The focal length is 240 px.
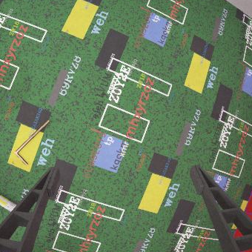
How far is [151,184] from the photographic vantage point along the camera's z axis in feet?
1.34

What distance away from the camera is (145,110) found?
15.75 inches

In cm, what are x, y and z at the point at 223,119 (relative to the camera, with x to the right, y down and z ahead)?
(19.3, -1.2, 44.0)

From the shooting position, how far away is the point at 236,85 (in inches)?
17.57

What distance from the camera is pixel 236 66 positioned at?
446 mm

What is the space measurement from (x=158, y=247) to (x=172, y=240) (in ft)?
0.11

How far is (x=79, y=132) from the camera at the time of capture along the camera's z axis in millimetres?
375

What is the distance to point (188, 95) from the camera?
419 mm

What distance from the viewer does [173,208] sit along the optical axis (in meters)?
0.42

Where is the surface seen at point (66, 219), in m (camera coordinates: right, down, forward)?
(-0.099, 0.162, 0.374)

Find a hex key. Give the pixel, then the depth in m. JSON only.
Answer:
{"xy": [28, 140], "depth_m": 0.351}

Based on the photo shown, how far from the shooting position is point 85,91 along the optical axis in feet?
1.23
